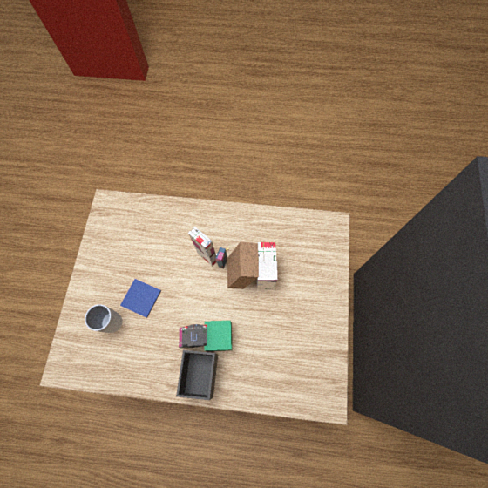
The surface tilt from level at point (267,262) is 0°.
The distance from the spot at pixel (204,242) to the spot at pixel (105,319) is 33.6 centimeters.
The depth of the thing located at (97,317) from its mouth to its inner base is 8.5 centimeters.
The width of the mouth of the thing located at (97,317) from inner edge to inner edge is 5.4 centimeters.
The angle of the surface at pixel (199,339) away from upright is 53°.
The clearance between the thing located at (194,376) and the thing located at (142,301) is 13.5 centimeters.
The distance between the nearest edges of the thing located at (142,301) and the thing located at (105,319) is 1.8 centimeters.
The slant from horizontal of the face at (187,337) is 53°.
